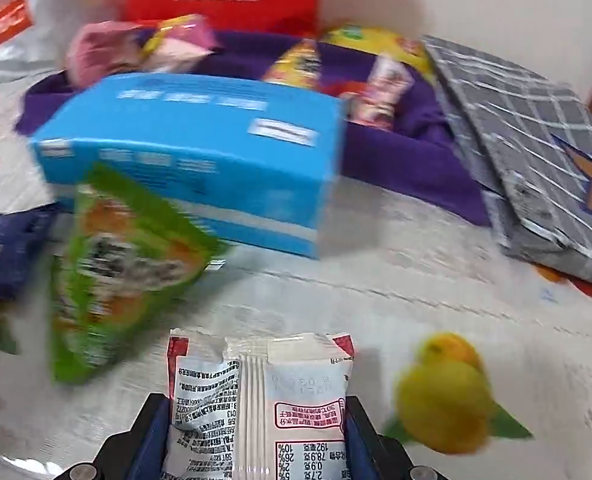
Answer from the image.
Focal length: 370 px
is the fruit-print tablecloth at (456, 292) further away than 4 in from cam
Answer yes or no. Yes.
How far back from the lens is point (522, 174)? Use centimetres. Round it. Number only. 22
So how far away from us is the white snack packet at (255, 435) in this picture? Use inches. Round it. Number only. 4
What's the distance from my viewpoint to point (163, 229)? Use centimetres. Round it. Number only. 14
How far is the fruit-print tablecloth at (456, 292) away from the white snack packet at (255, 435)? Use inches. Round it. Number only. 6
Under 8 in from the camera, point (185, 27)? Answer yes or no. No.
